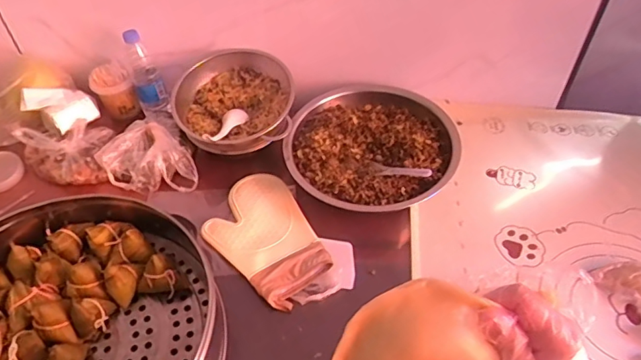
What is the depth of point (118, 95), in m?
1.113
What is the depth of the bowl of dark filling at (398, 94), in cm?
102.2
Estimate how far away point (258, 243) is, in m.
0.926
